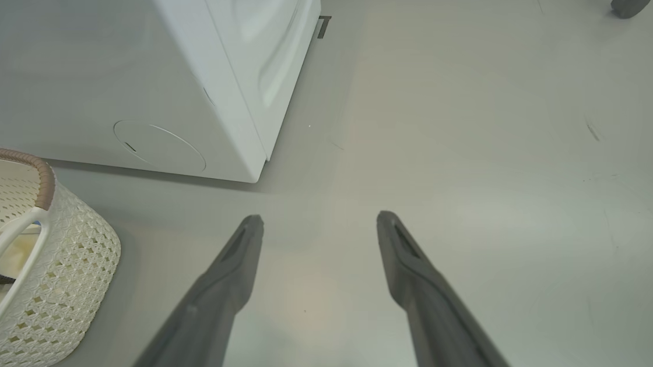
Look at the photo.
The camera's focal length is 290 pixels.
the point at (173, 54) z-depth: 211 mm
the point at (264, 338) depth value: 306 mm
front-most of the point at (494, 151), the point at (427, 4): the point at (494, 151)
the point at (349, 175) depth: 405 mm
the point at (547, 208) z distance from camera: 362 mm
